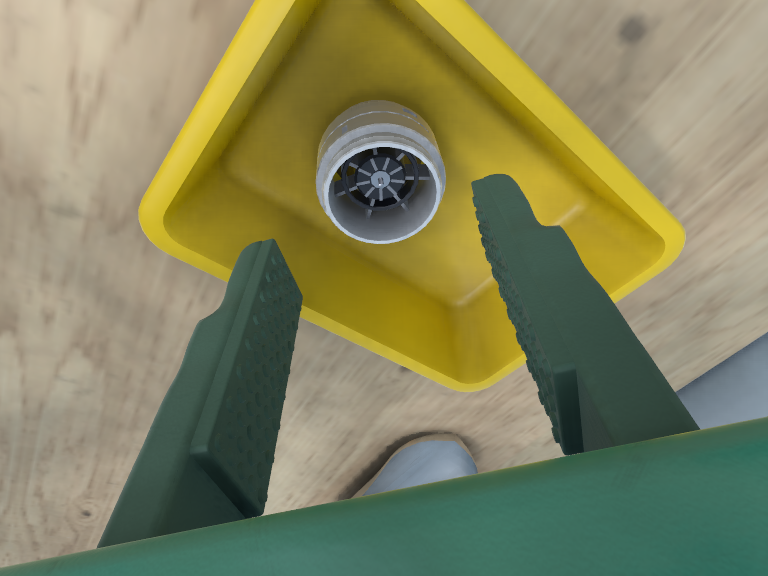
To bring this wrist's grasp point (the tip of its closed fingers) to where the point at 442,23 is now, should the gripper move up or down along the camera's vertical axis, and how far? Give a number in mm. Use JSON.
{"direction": "up", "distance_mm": 50}

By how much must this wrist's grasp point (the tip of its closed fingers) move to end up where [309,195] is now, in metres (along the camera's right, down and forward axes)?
(-0.030, -0.021, 0.058)

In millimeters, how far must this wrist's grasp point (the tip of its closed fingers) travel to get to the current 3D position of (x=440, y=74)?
68

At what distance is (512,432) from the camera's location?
35.1 centimetres

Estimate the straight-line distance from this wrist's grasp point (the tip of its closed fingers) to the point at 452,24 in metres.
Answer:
0.057

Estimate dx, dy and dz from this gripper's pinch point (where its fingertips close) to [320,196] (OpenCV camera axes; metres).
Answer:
(-0.021, -0.015, 0.027)

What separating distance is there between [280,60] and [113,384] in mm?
220

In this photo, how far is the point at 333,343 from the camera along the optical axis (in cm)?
27.3

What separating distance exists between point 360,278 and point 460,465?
20.6cm

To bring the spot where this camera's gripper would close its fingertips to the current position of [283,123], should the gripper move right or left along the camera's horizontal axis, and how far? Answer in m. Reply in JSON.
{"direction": "left", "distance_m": 0.036}

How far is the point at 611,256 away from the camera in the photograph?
0.200 meters

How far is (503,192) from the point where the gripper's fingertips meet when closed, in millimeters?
42

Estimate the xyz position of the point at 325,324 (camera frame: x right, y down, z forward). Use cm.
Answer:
(-2.4, 1.5, 19.7)

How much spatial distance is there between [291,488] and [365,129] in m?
0.318

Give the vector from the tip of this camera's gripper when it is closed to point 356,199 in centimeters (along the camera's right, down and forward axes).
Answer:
(-0.9, -1.5, 3.6)

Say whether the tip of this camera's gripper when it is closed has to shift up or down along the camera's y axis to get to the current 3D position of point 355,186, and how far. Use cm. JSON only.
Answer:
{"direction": "up", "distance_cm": 1.9}

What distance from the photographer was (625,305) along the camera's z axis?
0.268 metres

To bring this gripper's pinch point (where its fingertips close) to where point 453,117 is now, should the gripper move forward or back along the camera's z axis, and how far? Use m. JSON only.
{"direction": "forward", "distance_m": 0.039}

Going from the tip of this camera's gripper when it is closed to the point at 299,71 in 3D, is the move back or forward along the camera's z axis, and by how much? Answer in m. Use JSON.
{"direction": "forward", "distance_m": 0.024}

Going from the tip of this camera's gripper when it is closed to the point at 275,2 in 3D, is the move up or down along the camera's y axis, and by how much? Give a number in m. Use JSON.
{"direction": "up", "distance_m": 0.052}
